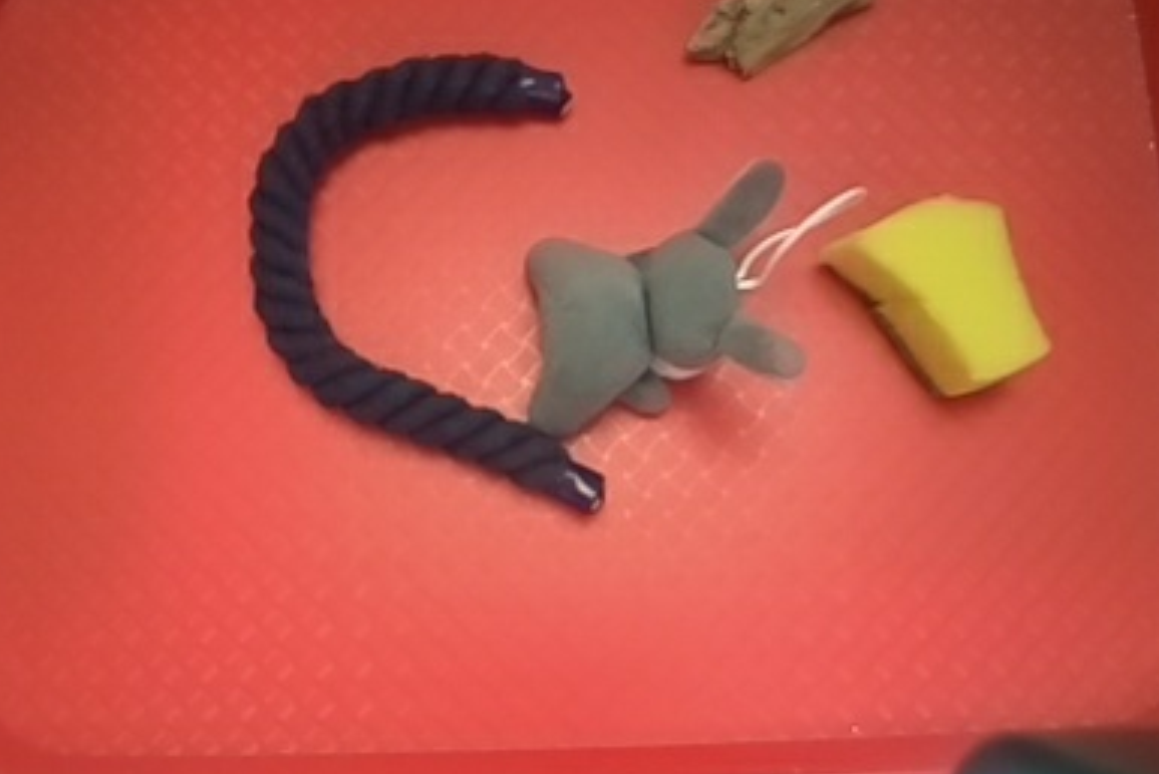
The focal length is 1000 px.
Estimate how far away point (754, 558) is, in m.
0.297
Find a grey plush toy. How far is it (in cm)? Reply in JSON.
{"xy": [642, 323], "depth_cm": 27.2}
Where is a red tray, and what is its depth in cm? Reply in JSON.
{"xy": [567, 670], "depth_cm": 29.3}
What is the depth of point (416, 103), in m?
0.301
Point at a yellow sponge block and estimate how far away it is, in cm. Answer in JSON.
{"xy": [946, 293], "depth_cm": 27.6}
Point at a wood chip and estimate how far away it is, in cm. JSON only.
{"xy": [781, 10], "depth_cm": 30.4}
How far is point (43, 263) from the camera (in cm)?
30.3
